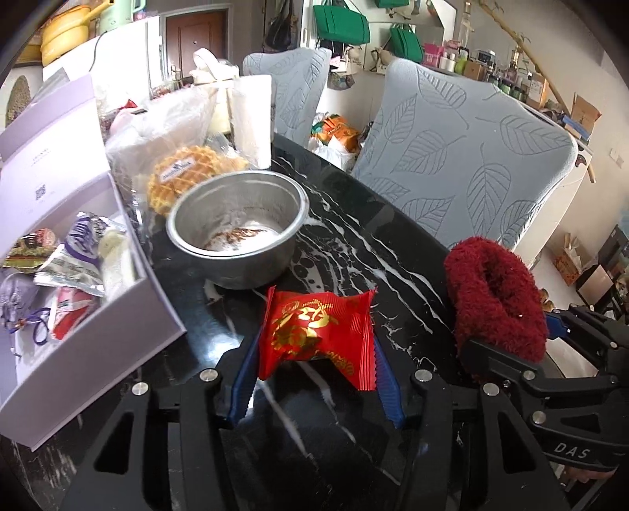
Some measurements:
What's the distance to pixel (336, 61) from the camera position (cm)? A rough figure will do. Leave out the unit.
129
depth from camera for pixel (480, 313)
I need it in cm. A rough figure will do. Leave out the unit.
10
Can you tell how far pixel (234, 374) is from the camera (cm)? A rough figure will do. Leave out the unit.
8
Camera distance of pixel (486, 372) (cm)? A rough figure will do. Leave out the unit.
9
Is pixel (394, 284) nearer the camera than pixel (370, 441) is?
no
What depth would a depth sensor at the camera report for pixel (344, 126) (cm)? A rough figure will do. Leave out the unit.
176
